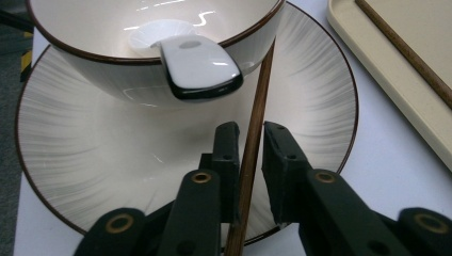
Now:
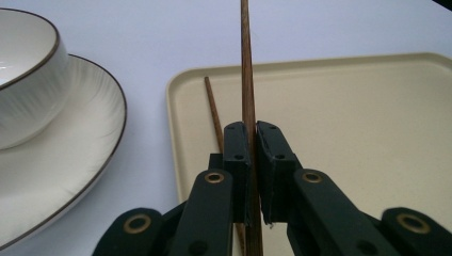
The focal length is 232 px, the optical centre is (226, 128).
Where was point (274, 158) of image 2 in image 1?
on the gripper
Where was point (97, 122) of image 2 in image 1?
[277, 58]
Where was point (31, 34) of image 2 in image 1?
out of view
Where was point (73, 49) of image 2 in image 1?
out of view
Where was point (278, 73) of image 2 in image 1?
out of view
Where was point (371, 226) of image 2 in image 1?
on the gripper
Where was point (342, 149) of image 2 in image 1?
out of view
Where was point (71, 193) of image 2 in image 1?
[305, 136]
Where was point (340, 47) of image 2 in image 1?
out of view
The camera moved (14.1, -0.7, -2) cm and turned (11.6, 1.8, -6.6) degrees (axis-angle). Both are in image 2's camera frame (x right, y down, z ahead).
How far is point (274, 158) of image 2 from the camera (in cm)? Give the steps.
Same point in image 1: it moves with the camera, so can't triangulate
Depth by eye ≈ 7.6 cm
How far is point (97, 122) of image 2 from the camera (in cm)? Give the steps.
Same point in image 1: (277, 58)
Lens distortion: small
Without the rotation = (277, 58) rotated by (-11.6, -1.8, 6.6) degrees = (272, 113)
Parallax in x = 272 - 97 = 175 px
Pixels from centre = 272 - 226 = 46 px
Depth = (focal length · move right - pixels from centre · move ahead) / parallax = (232 · 14.1 - 46 · (-2)) / 175 = (3271.2 - (-92)) / 175 = 3363.2 / 175 = 19.2 cm
